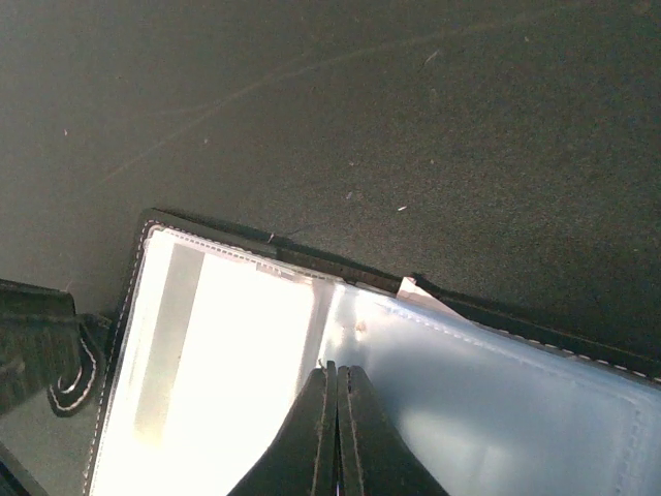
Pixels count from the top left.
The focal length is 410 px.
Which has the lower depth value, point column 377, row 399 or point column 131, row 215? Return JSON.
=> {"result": "point column 377, row 399"}
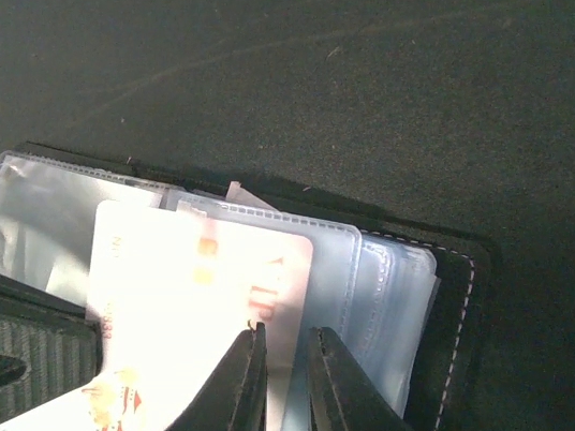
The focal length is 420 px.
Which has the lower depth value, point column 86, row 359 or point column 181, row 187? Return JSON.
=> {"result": "point column 86, row 359"}
